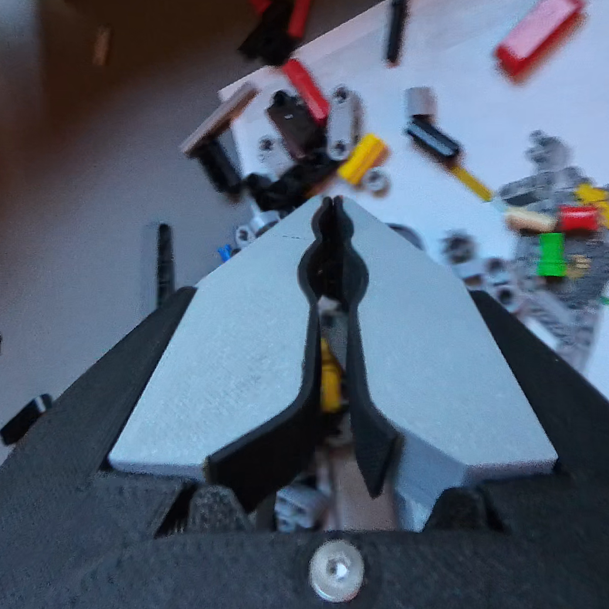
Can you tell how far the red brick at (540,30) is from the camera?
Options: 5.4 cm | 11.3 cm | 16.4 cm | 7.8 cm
11.3 cm
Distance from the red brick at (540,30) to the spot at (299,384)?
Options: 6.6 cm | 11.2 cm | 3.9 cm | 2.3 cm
11.2 cm
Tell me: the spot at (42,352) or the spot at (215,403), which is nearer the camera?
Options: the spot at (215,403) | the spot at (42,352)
the spot at (215,403)
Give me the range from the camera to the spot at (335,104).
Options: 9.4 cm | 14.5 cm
14.5 cm
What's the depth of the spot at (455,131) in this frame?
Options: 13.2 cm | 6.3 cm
13.2 cm
